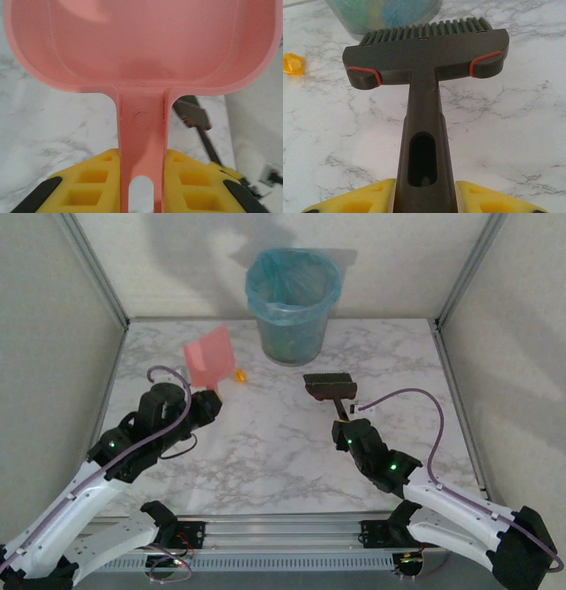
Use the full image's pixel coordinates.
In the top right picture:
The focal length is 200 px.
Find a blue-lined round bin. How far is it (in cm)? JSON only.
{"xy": [380, 6], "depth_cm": 31.8}
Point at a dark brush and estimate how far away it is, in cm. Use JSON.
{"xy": [425, 58], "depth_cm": 15.3}
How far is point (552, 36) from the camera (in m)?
0.289
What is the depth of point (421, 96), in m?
0.116
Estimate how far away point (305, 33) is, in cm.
45.6
